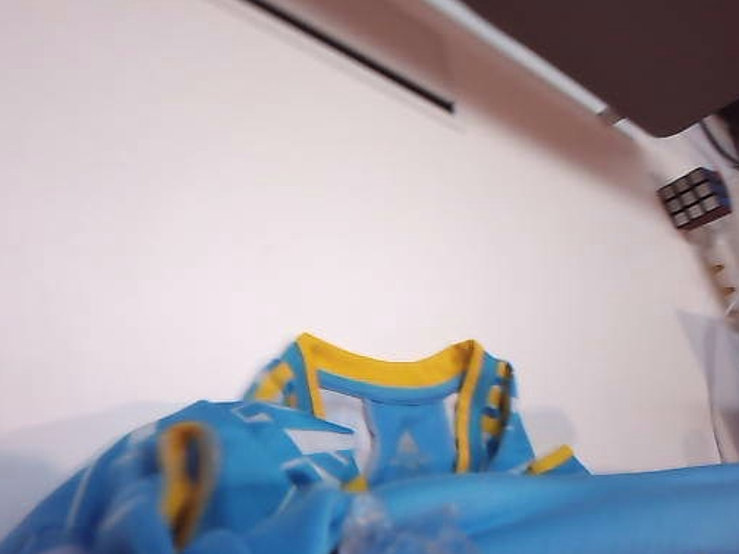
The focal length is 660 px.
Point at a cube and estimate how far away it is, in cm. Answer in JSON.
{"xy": [695, 198], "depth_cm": 84.7}
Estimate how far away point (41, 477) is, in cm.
25.7
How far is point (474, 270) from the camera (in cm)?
51.8
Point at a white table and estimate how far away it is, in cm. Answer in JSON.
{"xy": [172, 201], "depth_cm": 35.0}
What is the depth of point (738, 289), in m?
0.84
